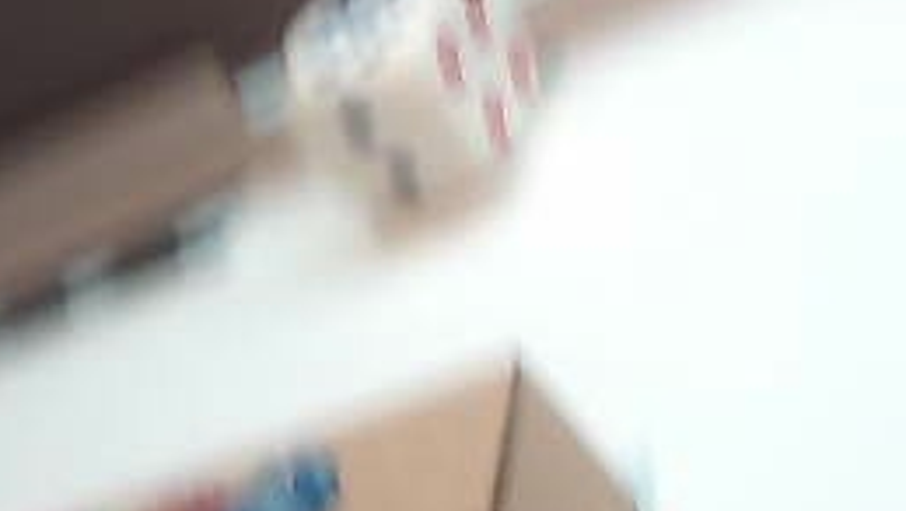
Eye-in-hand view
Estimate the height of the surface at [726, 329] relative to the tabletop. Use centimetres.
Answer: It's 0.0 cm up.
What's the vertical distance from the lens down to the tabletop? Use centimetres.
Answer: It's 30.5 cm up.
